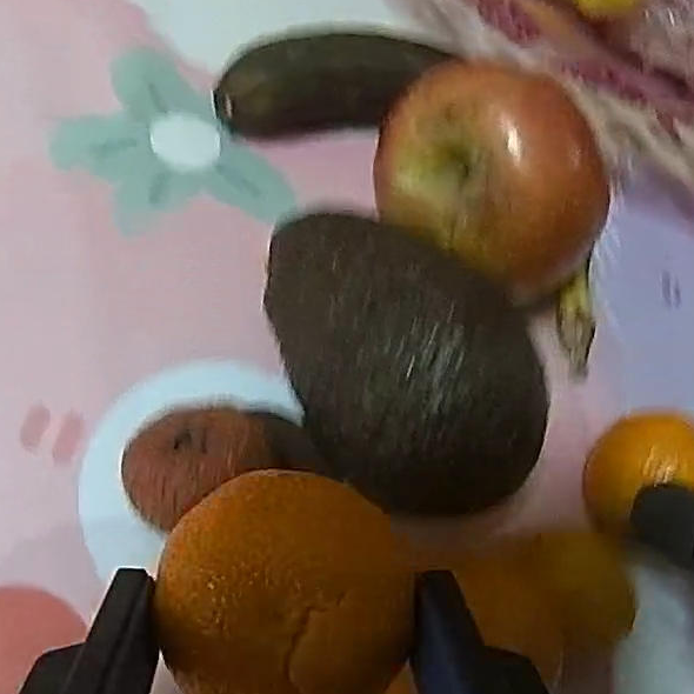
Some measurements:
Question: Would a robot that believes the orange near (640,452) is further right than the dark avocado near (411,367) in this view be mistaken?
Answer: no

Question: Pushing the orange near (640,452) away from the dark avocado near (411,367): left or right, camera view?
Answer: right

